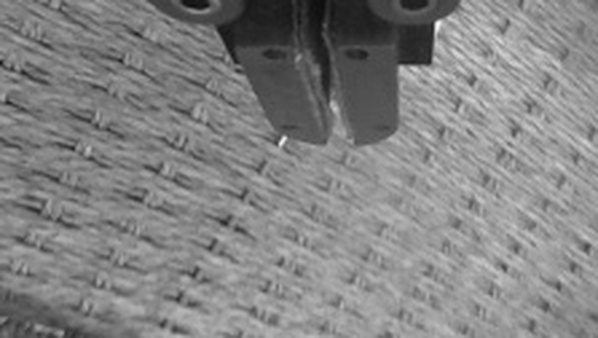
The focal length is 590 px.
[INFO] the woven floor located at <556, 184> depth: 20.9 centimeters
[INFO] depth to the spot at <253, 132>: 19.2 centimeters
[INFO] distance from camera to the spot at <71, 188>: 19.1 centimeters
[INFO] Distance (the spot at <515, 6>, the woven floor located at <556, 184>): 7.0 centimeters
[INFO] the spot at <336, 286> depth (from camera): 21.3 centimeters
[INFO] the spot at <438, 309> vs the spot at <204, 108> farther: the spot at <438, 309>
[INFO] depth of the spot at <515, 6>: 18.5 centimeters
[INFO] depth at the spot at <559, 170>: 20.7 centimeters
